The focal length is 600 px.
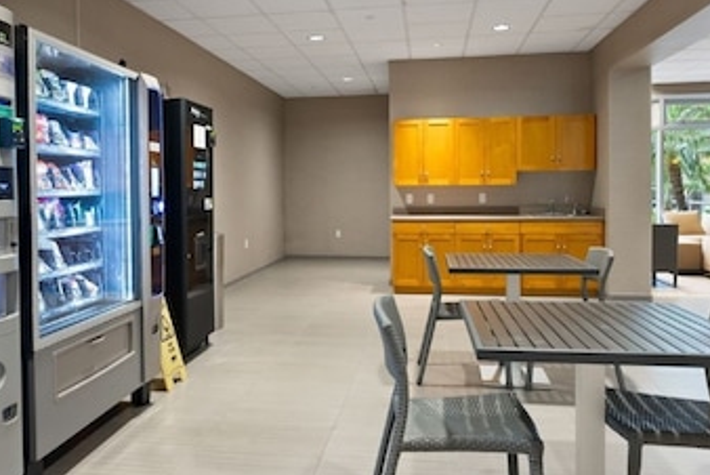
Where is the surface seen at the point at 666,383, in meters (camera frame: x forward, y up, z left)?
(4.38, -0.96, -2.09)

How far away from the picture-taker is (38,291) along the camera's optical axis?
2612mm

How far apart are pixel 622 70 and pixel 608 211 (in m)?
1.56

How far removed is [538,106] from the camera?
767 cm

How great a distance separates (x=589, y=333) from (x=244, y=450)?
180 cm

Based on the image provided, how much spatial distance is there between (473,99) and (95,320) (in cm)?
591

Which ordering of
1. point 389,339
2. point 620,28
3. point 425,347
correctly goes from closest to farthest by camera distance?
point 389,339
point 425,347
point 620,28

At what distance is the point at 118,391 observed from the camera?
3319mm

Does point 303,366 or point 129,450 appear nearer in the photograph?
point 129,450

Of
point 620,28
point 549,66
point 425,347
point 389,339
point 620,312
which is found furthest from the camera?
point 549,66

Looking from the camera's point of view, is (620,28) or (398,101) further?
(398,101)

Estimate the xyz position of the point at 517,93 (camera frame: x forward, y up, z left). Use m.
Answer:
(7.67, 1.85, -2.04)

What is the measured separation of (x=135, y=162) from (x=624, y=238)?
558 cm

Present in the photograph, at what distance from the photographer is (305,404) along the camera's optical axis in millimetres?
3809

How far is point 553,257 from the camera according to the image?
491cm

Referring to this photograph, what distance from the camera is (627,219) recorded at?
6.99 m

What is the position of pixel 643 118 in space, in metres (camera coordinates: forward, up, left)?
(6.88, 1.35, -3.19)

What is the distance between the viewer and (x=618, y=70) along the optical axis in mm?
6644

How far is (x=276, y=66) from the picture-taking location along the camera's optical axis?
307 inches

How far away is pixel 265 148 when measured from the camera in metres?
9.44

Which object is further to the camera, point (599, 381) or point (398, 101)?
point (398, 101)

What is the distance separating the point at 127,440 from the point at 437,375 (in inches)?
83.8

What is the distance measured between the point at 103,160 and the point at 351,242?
7381 millimetres
